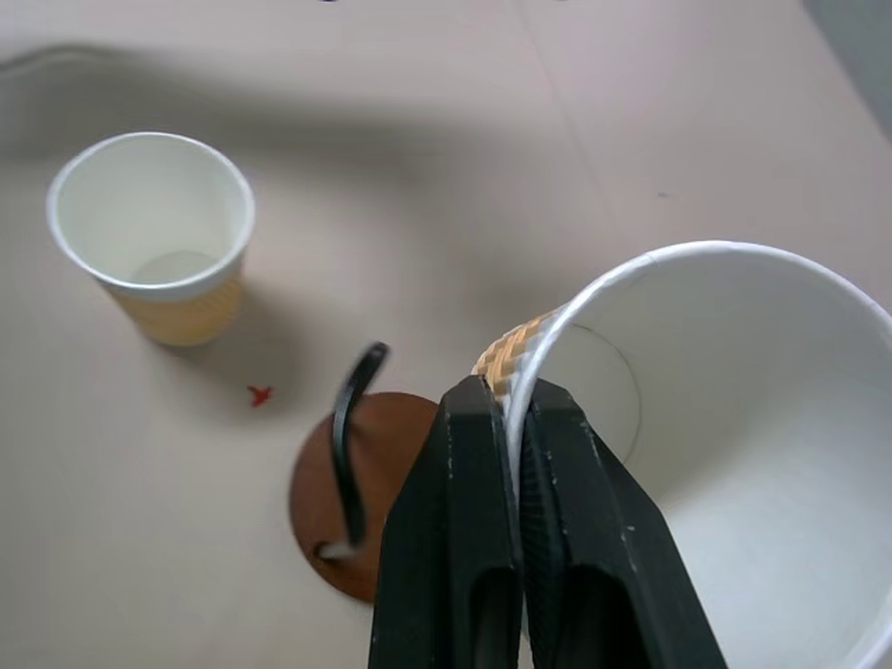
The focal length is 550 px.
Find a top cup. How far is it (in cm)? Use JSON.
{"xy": [149, 209], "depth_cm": 26.2}
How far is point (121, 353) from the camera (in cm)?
27.8
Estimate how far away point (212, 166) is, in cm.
24.3
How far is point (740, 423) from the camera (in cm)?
11.7
